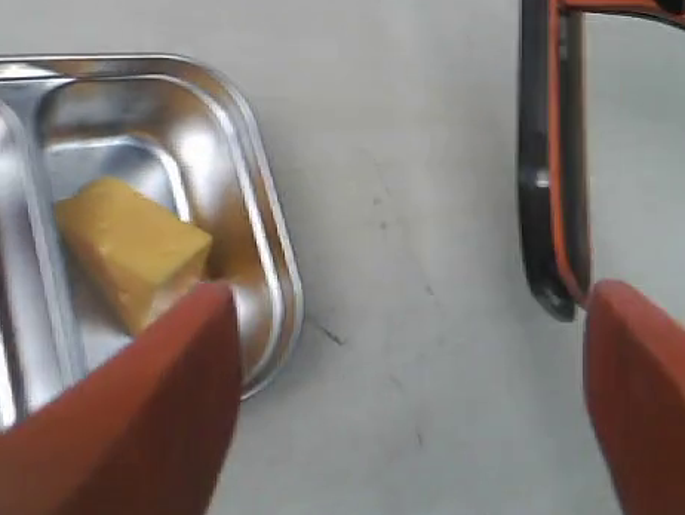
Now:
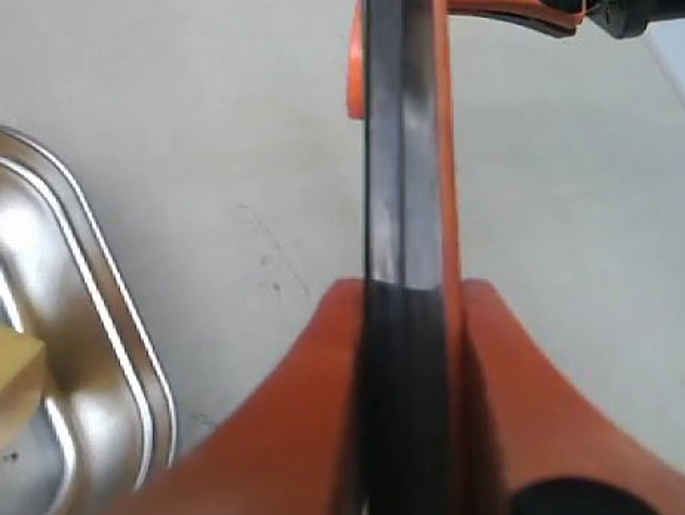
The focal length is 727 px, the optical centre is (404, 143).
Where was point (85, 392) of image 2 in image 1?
[229, 282]
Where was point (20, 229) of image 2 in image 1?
[198, 147]
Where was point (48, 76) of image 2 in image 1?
[223, 24]
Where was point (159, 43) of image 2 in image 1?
[311, 5]
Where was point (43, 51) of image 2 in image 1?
[221, 3]
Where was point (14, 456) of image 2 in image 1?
hidden
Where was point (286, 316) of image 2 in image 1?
[389, 252]
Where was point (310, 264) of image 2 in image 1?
[414, 212]
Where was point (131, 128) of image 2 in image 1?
[282, 75]
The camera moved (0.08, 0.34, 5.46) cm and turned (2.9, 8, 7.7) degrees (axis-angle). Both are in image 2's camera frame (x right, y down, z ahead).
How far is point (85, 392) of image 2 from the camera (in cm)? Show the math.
In image 1: (229, 282)
Lens distortion: small
With the camera's turn undone = (229, 282) rotated by (-2.9, -8, -7.7) degrees = (139, 358)
Shift in x = 139 - 85 = 54 px
Pixels from centre = 139 - 404 = -265 px
Depth = (focal length * move right - pixels from centre * move ahead) / shift = (727 * 0.08 - (-265) * 5.46) / 54 = (58.16 - (-1446.9)) / 54 = 1505.06 / 54 = 27.9 cm
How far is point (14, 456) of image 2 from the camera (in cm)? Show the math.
In image 1: hidden, so can't triangulate
Depth by eye ≈ 26.8 cm
